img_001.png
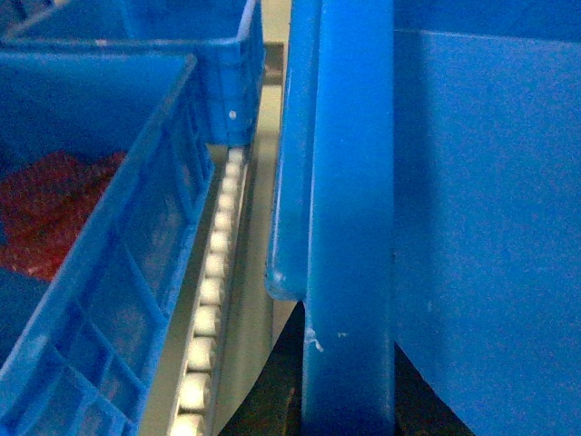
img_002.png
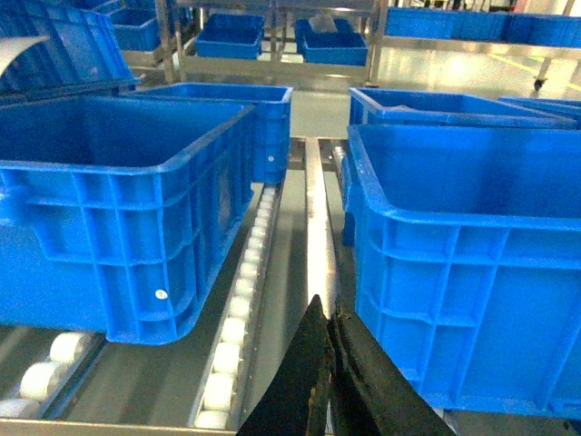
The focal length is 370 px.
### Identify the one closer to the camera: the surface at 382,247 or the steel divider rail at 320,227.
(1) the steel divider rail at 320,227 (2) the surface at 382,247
(2) the surface at 382,247

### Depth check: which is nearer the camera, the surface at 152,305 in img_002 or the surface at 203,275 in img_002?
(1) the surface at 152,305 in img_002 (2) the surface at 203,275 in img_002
(1) the surface at 152,305 in img_002

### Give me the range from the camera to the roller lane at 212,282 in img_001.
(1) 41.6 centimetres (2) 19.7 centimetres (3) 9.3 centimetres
(1) 41.6 centimetres

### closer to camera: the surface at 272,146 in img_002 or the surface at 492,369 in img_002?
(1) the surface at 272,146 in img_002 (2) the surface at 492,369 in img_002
(2) the surface at 492,369 in img_002

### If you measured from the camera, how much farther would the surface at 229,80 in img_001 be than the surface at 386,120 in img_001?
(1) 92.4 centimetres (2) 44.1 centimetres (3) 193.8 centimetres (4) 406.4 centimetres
(2) 44.1 centimetres

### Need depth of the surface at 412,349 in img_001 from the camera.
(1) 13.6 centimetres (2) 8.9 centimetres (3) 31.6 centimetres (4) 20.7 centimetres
(4) 20.7 centimetres

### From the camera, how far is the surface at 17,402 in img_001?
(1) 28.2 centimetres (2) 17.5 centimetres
(2) 17.5 centimetres

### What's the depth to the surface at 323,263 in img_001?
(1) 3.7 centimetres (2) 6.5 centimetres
(2) 6.5 centimetres

